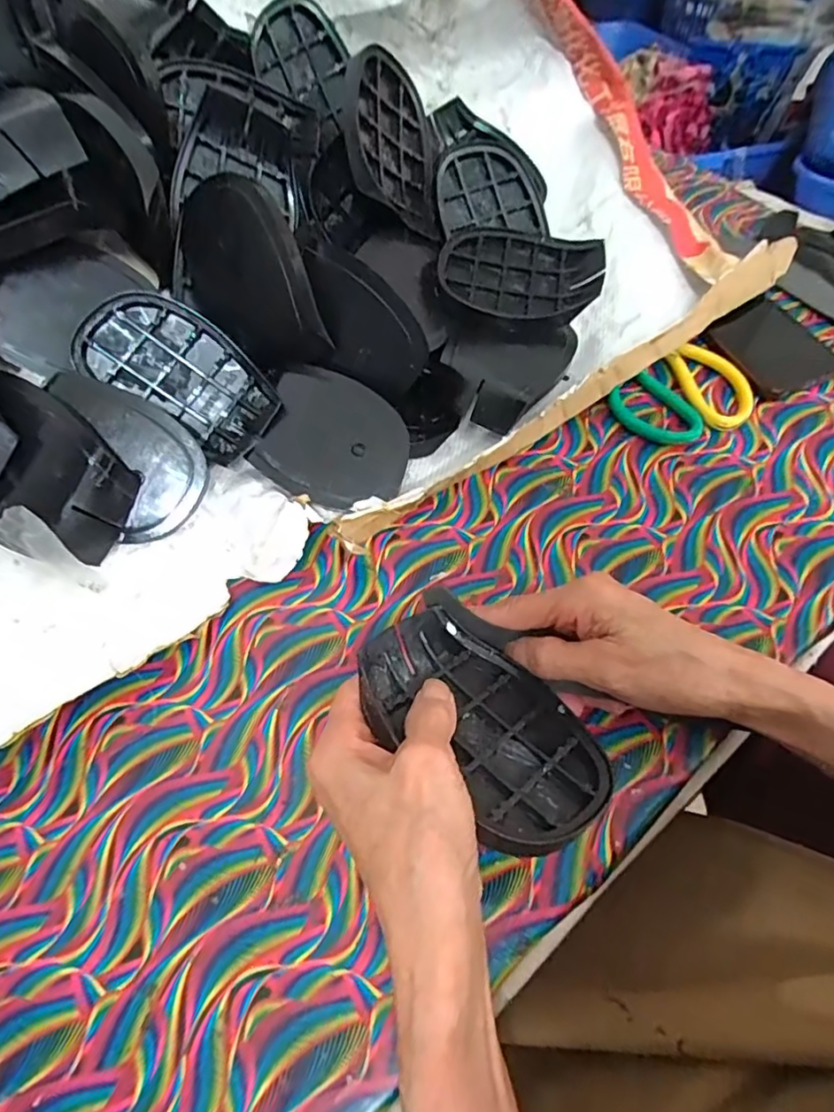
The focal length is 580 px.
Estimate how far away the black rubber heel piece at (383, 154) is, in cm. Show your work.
Endpoints: (372, 45), (411, 231)
Actual size ≈ 14.6 cm
Apparent size = sqrt((411 - 372)^2 + (231 - 45)^2) = 190 px
Distance from the camera = focal length * actual size / apparent size = 580 * 14.6 / 190 = 44.6 cm
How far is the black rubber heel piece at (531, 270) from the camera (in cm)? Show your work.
Endpoints: (437, 265), (603, 285)
Actual size ≈ 13.1 cm
Apparent size = sqrt((603 - 437)^2 + (285 - 265)^2) = 167 px
Distance from the camera = focal length * actual size / apparent size = 580 * 13.1 / 167 = 45.5 cm
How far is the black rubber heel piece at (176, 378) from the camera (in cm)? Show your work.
Endpoints: (91, 312), (265, 434)
Actual size ≈ 14.2 cm
Apparent size = sqrt((265 - 91)^2 + (434 - 312)^2) = 213 px
Distance from the camera = focal length * actual size / apparent size = 580 * 14.2 / 213 = 38.7 cm
